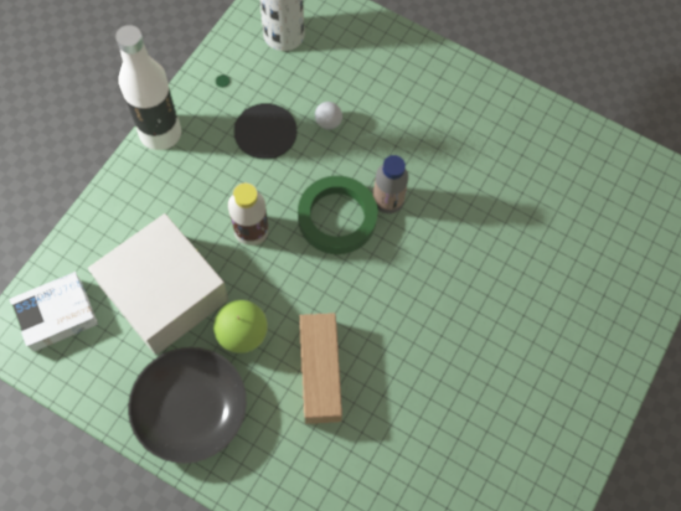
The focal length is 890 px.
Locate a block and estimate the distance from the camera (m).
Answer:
[320, 368], 1.125 m

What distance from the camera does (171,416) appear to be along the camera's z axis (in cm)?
113.4

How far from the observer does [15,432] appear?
177.3cm

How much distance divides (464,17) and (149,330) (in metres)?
1.374

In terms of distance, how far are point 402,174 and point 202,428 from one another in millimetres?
416

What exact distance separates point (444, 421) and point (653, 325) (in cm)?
31.8

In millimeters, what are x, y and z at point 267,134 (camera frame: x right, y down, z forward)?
(-106, -176, 1290)

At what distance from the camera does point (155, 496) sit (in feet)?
5.680

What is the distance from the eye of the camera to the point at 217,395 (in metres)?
1.145

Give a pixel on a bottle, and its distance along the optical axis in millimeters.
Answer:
(391, 185), 1177 millimeters

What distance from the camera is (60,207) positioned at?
6.422 ft

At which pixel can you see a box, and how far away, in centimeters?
(53, 311), 115.8 centimeters

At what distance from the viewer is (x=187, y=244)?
3.779 feet

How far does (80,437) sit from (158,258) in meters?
0.774

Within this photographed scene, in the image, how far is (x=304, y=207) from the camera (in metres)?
1.225

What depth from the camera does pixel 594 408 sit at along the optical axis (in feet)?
3.779

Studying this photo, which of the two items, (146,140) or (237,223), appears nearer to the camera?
(237,223)

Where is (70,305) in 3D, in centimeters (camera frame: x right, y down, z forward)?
(-35.1, 6.5, 116.1)
